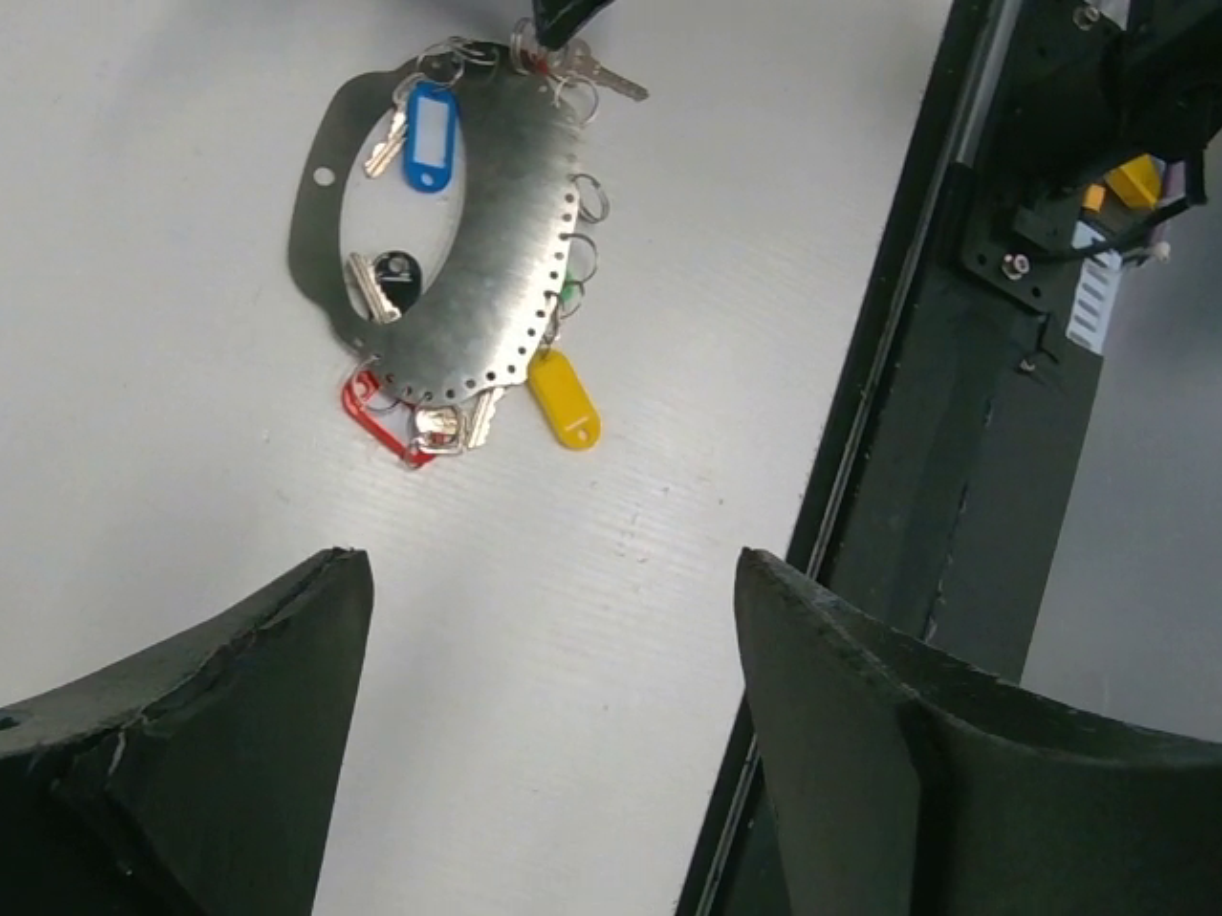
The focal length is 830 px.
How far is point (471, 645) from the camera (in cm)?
35.5
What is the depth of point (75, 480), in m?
0.316
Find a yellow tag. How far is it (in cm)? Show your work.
Pixel: (555, 383)
Edges: (539, 357), (588, 446)
Span in the image = √((588 − 539)² + (446 − 357)²) = 102 px
Physical span ≈ 4.5 cm
Depth = focal length × physical span ÷ span in the image = 830 × 4.5 ÷ 102 = 36.6 cm
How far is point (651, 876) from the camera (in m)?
0.369
